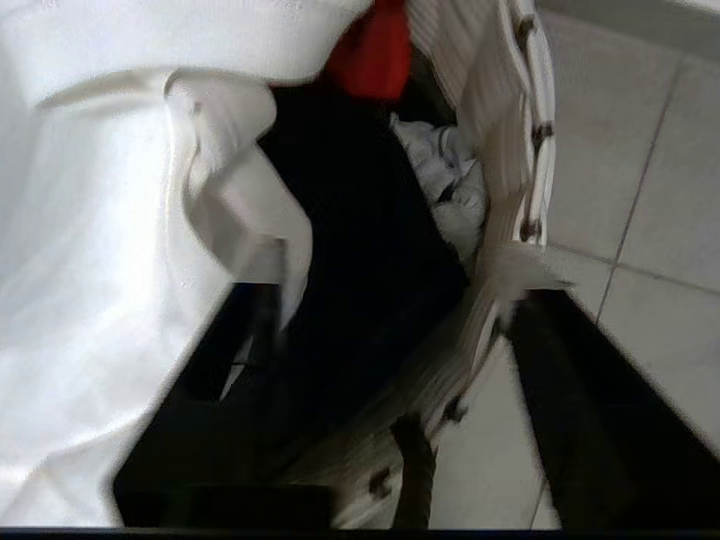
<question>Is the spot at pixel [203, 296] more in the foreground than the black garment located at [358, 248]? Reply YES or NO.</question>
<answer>YES</answer>
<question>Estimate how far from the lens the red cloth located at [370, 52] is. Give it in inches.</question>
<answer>9.0 in</answer>
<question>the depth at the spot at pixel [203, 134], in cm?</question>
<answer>13.7 cm</answer>
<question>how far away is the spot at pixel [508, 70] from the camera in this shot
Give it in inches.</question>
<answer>7.5 in</answer>
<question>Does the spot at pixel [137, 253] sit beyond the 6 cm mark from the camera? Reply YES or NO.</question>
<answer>YES</answer>
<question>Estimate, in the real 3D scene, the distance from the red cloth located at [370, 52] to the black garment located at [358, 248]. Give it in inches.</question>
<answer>4.0 in</answer>
